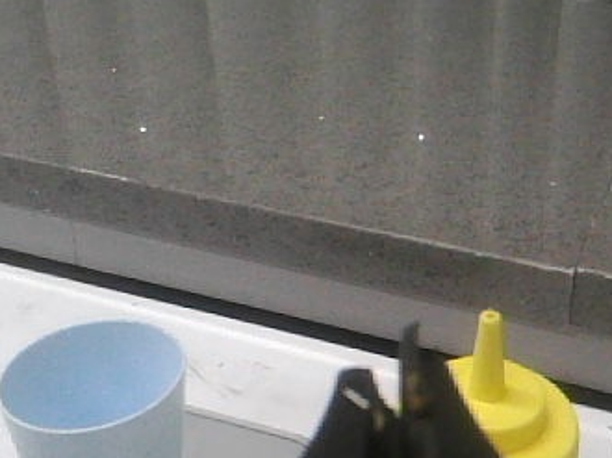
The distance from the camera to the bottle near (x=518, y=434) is 11.1 inches.
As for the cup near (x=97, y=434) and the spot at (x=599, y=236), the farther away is the spot at (x=599, y=236).
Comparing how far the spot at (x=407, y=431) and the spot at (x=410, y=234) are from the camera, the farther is the spot at (x=410, y=234).
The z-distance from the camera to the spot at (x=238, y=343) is 24.4 inches.
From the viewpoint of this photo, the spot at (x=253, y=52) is 34.7 inches away.
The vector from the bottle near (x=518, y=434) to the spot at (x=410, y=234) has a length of 11.0 inches.
